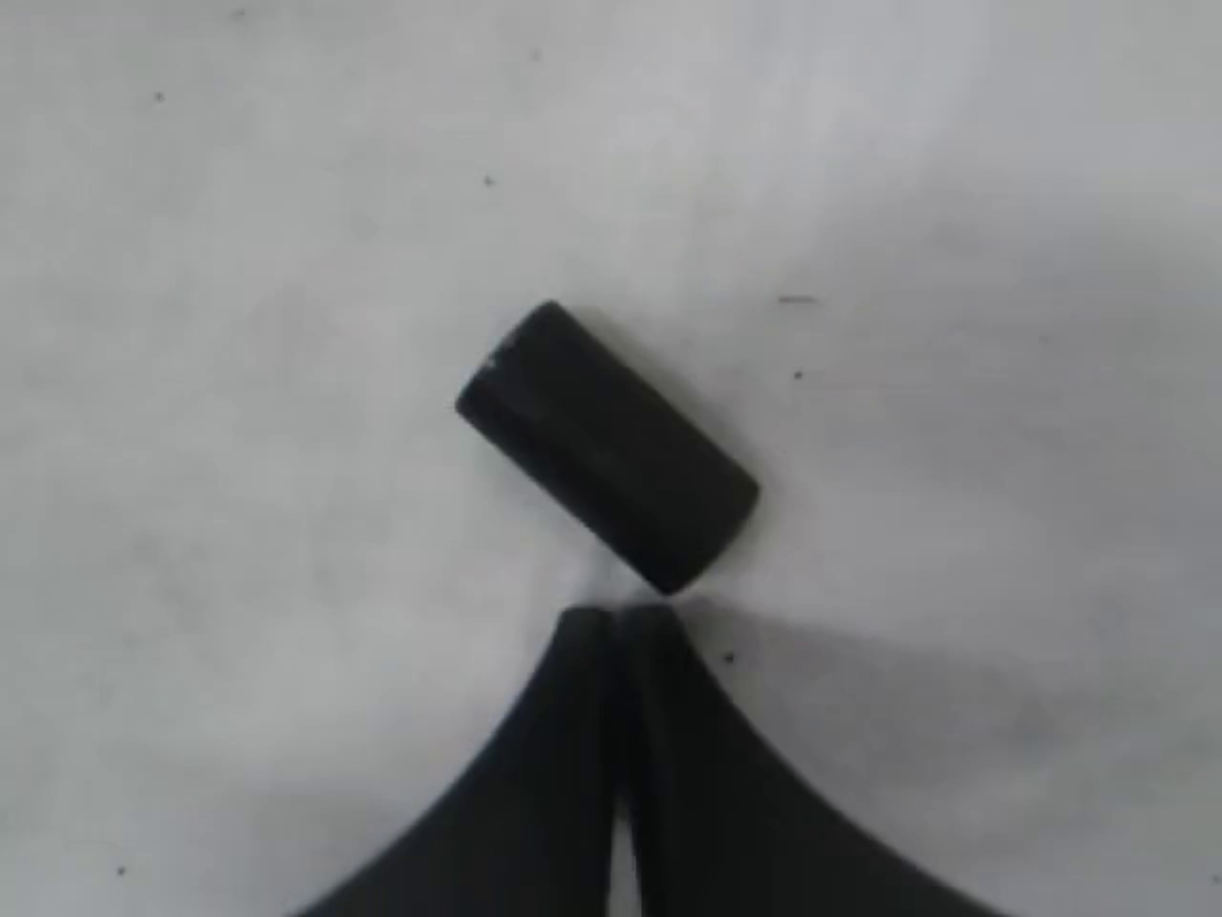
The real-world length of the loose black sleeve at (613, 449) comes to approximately 1.4 in.
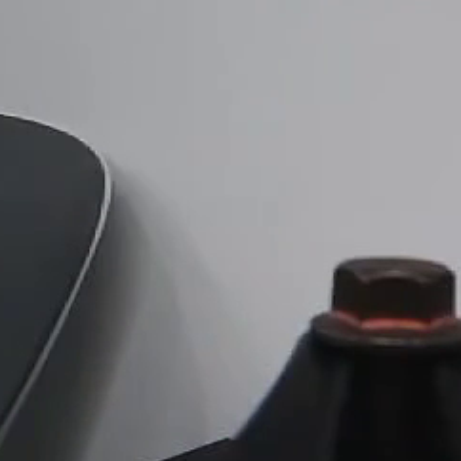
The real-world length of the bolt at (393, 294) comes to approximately 0.6 in.
